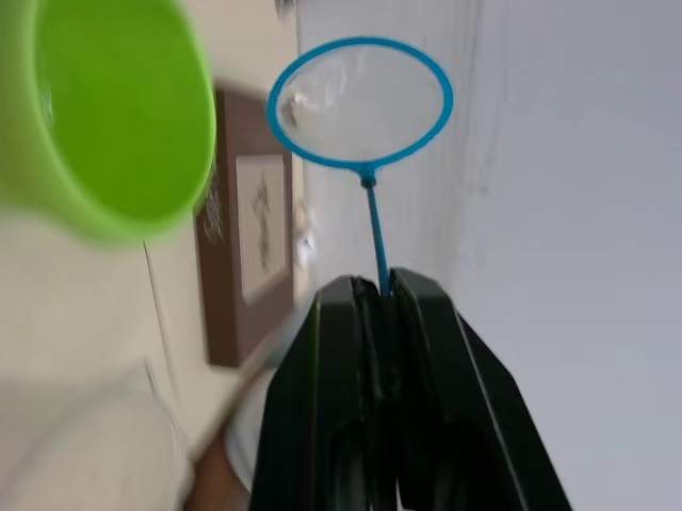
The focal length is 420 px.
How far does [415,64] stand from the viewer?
178mm

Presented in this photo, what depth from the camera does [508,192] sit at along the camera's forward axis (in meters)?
0.623

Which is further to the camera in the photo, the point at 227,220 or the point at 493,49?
the point at 493,49

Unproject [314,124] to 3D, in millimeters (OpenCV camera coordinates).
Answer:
(-11, -53, 171)

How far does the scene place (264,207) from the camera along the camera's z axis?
445 mm

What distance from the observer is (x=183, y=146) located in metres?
0.213

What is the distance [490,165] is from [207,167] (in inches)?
19.90

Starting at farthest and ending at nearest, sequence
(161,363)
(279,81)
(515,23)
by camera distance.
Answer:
(515,23) > (161,363) > (279,81)

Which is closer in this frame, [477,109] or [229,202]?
[229,202]

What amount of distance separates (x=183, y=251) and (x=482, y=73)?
0.476 metres

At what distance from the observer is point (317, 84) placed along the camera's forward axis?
6.96 inches

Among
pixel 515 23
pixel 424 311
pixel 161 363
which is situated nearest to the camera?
pixel 424 311

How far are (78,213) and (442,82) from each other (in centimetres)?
15.0

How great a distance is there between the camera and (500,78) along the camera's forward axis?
22.87 inches

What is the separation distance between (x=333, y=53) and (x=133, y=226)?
0.365 feet

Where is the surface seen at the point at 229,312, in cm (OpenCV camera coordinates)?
(-10.6, 5.7, 39.6)

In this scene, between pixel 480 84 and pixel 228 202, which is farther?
pixel 480 84

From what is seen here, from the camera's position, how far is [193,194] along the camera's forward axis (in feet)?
0.668

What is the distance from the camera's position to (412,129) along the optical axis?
164 millimetres

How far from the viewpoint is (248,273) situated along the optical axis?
1.369 feet

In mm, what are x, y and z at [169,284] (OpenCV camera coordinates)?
(-143, 27, 347)

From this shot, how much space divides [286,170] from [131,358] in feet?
0.911

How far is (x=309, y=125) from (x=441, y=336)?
5.03 inches
